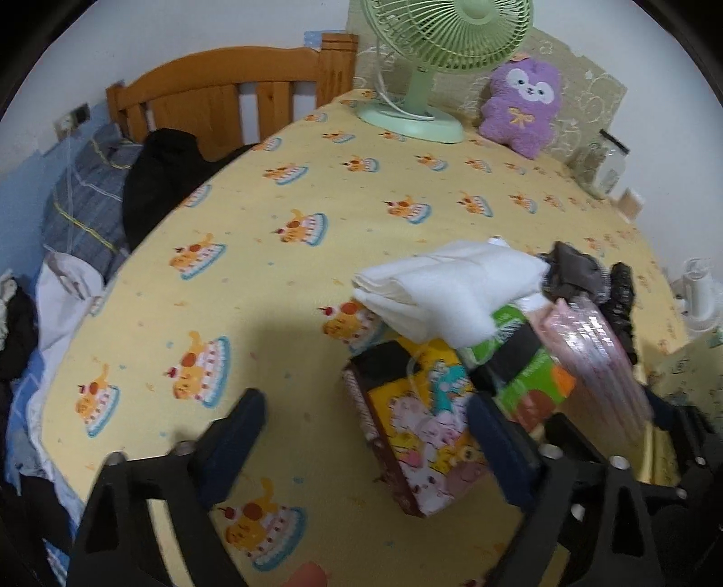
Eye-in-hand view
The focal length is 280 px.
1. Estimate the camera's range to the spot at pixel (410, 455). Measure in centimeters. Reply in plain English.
Approximately 9.4 centimetres.
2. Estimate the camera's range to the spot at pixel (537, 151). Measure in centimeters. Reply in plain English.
Approximately 36.4 centimetres.
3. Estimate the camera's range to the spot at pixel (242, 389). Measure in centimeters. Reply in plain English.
Approximately 11.9 centimetres.
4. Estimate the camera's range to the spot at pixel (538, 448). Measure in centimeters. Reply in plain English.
Approximately 6.9 centimetres.
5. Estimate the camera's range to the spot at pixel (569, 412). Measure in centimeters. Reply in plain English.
Approximately 13.2 centimetres.
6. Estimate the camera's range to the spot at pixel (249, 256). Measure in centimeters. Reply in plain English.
Approximately 16.3 centimetres.
